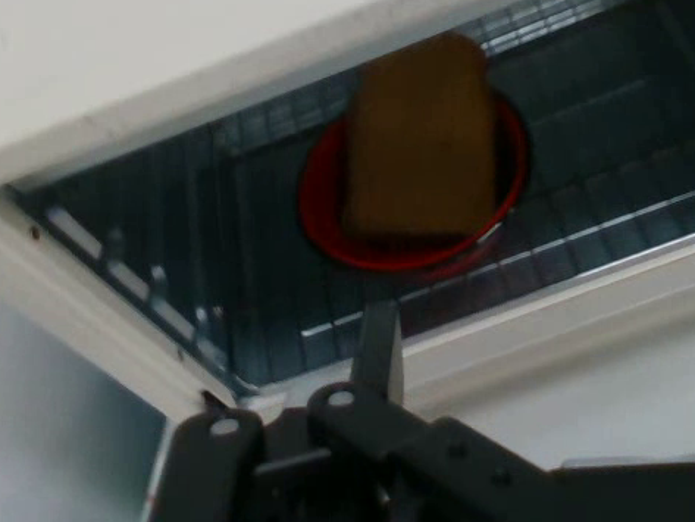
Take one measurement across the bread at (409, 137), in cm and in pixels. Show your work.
Real span ≈ 10.1 cm
Edge pixels: (348, 137), (494, 137)
Apparent span = 494 − 348 = 146 px
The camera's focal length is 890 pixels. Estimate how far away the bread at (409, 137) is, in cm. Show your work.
Depth = focal length × real span / apparent span = 890 × 10.1 / 146 = 61.6 cm
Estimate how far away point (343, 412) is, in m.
0.13
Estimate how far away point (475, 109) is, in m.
0.61
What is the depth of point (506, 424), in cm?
55.0
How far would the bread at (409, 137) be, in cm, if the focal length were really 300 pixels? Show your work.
Depth = focal length × real span / apparent span = 300 × 10.1 / 146 = 20.8 cm
